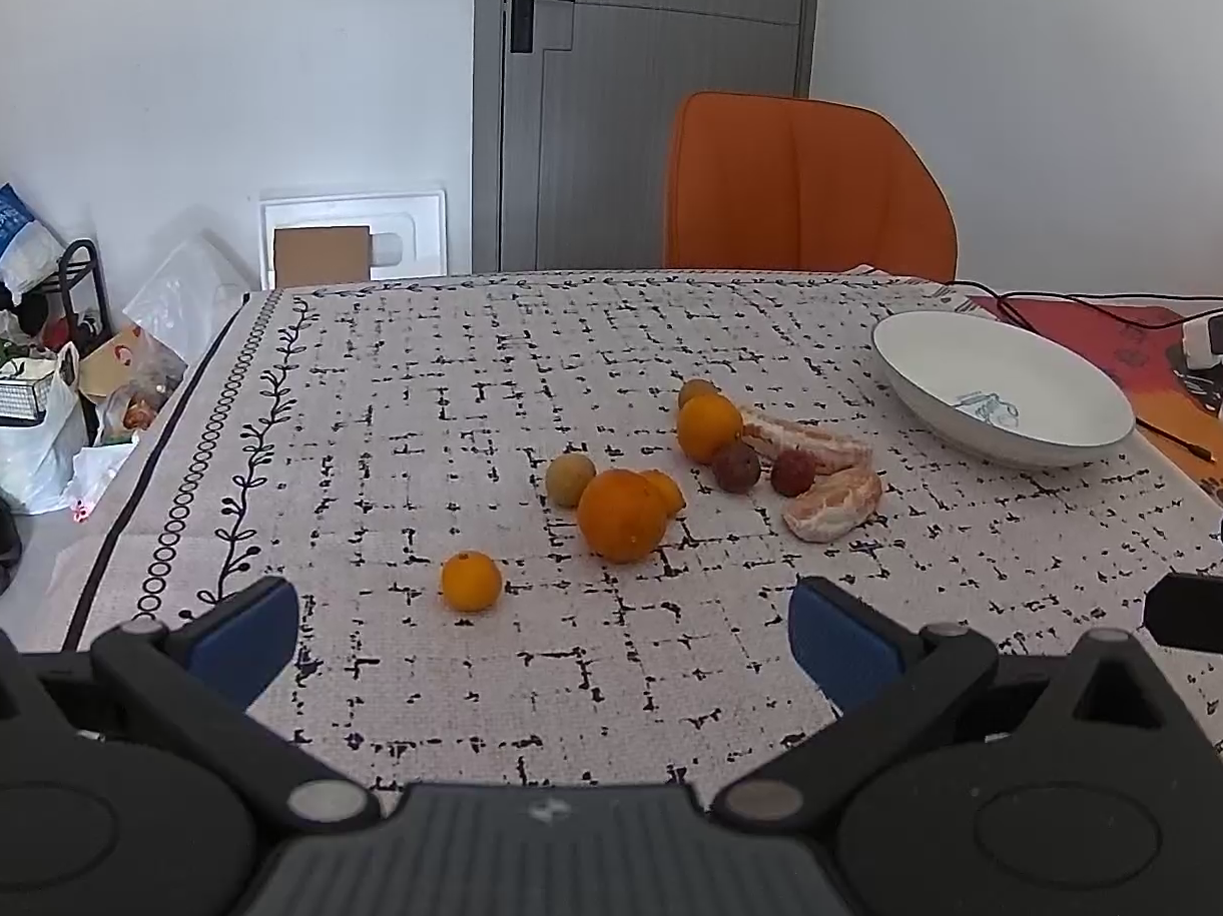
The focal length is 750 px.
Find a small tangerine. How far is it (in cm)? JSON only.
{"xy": [472, 582], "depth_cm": 30.3}
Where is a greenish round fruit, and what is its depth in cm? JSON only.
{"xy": [570, 481], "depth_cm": 36.9}
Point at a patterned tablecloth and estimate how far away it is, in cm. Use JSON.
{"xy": [456, 359], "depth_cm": 51.4}
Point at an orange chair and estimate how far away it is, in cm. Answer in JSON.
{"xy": [805, 188], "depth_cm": 99.1}
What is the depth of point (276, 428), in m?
0.425
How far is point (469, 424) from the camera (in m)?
0.433
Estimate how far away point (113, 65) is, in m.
1.492
